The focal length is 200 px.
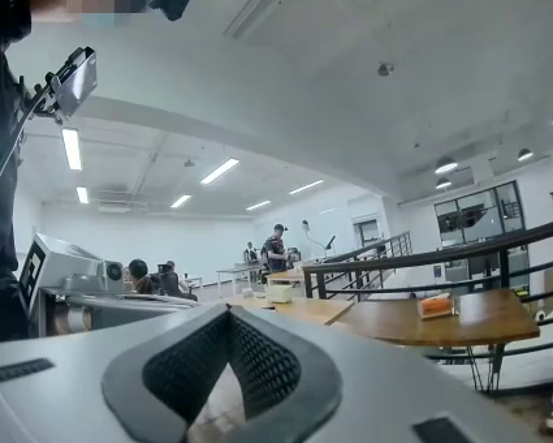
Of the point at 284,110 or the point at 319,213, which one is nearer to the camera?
the point at 284,110

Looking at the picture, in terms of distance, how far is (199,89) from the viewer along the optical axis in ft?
4.496

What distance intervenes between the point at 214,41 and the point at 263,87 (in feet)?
2.558

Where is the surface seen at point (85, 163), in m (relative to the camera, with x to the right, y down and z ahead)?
(-4.174, -1.288, 2.973)

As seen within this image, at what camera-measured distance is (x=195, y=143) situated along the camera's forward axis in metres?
3.826

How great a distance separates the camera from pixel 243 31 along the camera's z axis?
5.240 feet

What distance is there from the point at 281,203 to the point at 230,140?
5.614m

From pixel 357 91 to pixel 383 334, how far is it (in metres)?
3.649

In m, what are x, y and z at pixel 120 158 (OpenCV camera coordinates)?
(-3.360, -1.395, 3.317)

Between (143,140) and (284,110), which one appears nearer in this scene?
(284,110)

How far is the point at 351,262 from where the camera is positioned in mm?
1681

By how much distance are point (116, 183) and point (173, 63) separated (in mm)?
4672

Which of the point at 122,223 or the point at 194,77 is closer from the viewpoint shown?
the point at 194,77

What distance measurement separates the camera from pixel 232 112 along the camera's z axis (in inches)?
62.18

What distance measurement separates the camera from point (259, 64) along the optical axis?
203.6 centimetres

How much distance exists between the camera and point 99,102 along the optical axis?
2.658 feet

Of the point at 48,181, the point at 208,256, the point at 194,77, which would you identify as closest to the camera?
the point at 194,77

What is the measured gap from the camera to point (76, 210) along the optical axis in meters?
3.994

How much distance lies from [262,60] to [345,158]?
1956 millimetres

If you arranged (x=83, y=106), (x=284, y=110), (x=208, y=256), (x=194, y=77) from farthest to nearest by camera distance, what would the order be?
(x=208, y=256)
(x=284, y=110)
(x=194, y=77)
(x=83, y=106)

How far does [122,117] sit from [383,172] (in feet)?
17.939

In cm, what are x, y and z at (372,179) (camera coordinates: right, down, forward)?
(210.2, -88.2, 417.2)

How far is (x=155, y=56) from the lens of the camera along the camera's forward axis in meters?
1.114
